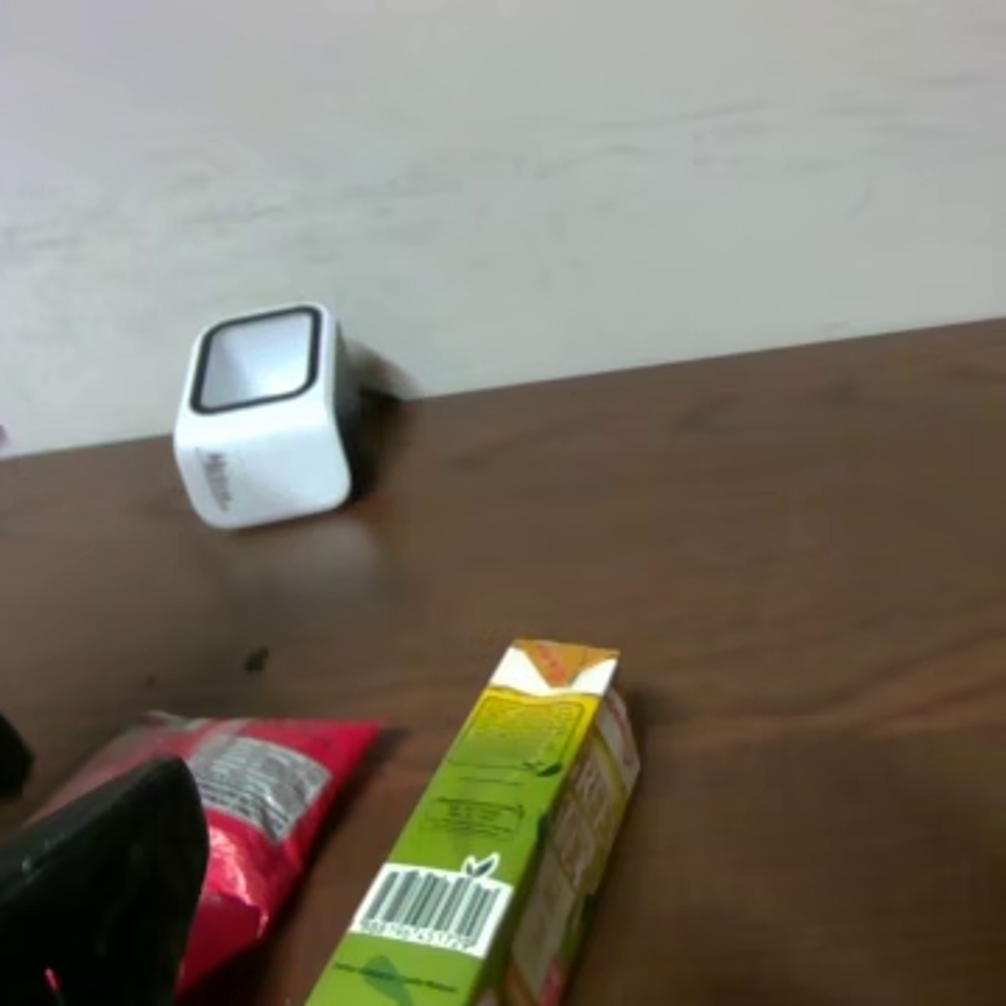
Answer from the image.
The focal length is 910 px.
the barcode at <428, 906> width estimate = 1.8 cm
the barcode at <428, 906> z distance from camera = 21.8 cm
